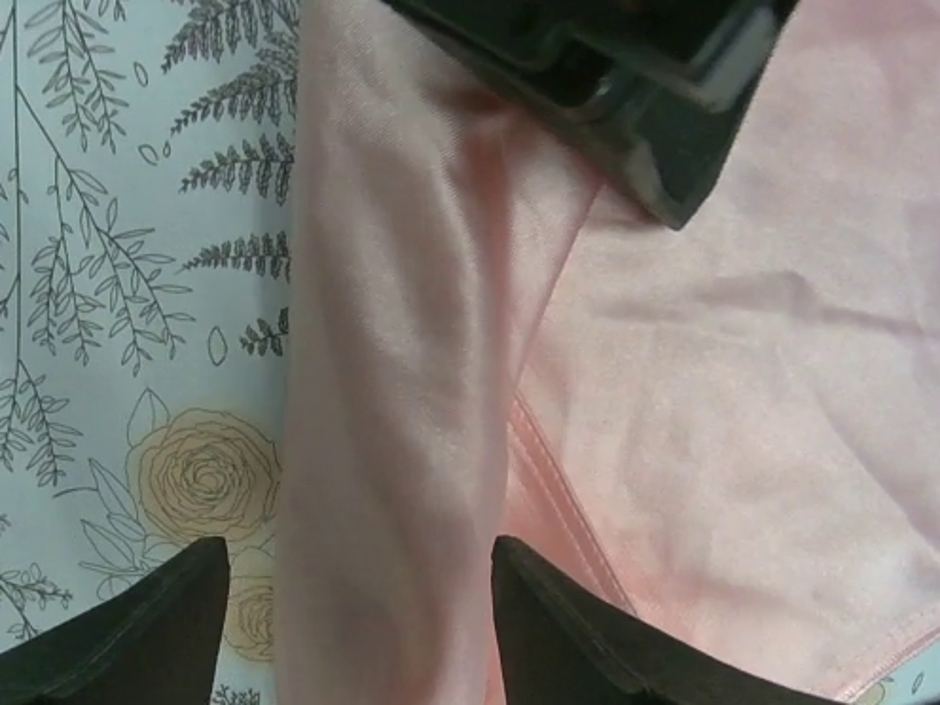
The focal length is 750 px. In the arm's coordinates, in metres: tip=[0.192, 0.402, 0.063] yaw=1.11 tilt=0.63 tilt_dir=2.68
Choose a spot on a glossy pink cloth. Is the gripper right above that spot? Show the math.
Glossy pink cloth: at (715, 414)
Spot straight below the gripper: (359, 524)
Gap right in the picture ≈ 0.089 m
Gap up in the picture ≈ 0.020 m
Picture right, in the arm's axes = (cos(yaw), sin(yaw)) = (cos(1.11), sin(1.11)) = (0.445, 0.896)
Picture up, in the arm's axes = (-sin(yaw), cos(yaw)) = (-0.896, 0.445)
Move = gap right × picture right + gap up × picture up = 0.089 × (0.445, 0.896) + 0.020 × (-0.896, 0.445) = (0.022, 0.089) m
Target = tip + move = (0.192, 0.402) + (0.022, 0.089) = (0.214, 0.491) m
Distance to move = √(0.022² + 0.089²) = 0.092 m
Lined up (within 0.02 m)? 0.092 ≥ 0.02, so no
